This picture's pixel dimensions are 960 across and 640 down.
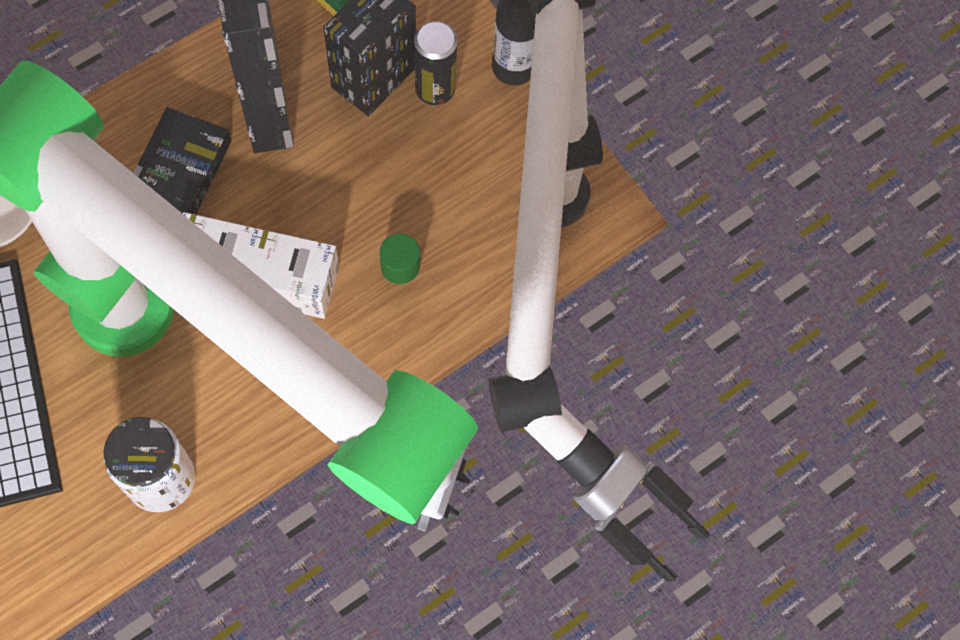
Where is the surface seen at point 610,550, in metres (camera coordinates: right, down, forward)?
(0.233, 0.411, 2.648)

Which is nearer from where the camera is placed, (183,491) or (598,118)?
(183,491)

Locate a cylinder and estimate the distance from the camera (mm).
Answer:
(400, 258), 1818 mm

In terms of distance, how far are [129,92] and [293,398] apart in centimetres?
78.3

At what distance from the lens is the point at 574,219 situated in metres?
1.879

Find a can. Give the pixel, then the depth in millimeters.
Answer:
(435, 63), 1828 millimeters

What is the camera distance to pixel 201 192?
186.8 cm

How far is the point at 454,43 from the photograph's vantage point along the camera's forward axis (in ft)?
5.979

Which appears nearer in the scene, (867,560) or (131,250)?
(131,250)

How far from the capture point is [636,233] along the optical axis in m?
1.894

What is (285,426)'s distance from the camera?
1798 mm

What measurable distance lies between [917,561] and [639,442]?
1.766 feet

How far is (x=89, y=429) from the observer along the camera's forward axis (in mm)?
1788

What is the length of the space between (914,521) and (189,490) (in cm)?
147.3

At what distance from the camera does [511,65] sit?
190.4cm

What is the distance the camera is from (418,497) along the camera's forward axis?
128.3 centimetres

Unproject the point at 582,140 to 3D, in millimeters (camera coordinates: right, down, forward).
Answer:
(119, -208, 1721)

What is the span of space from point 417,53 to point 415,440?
701 mm
